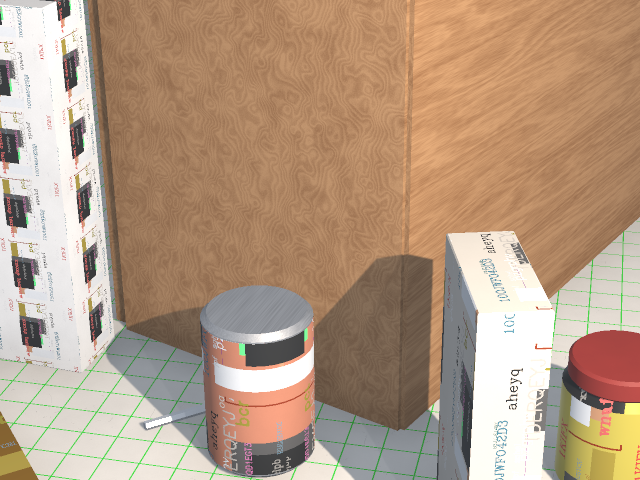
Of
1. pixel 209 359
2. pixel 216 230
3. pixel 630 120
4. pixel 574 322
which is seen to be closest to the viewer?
pixel 209 359

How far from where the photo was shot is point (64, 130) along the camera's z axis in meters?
0.866

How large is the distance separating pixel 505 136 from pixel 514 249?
20.2 centimetres

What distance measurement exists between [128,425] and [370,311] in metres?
0.194

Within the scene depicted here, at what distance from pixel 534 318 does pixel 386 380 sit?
23.2 centimetres

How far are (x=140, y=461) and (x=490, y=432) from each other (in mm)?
276

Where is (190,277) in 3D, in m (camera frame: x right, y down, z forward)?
(-0.098, 0.029, 0.933)

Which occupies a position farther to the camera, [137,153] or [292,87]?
[137,153]

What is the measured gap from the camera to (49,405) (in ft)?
2.950

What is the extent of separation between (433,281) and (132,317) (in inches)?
10.73

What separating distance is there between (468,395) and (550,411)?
0.766 feet

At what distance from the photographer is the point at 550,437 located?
33.72 inches

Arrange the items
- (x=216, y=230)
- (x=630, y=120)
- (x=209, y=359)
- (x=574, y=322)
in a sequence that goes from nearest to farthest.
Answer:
1. (x=209, y=359)
2. (x=216, y=230)
3. (x=574, y=322)
4. (x=630, y=120)

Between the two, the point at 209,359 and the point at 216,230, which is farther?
the point at 216,230

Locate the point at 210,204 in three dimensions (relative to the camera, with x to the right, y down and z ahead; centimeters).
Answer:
(-8.0, -2.6, 89.2)

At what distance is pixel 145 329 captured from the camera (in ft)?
3.235

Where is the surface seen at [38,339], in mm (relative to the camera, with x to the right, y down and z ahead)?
(-215, 76, 938)

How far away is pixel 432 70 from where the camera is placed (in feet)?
2.536

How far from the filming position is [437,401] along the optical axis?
0.899 metres

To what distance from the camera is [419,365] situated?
861 mm

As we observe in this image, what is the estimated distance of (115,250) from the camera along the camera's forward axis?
3.211ft

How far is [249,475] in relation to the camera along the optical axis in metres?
0.813
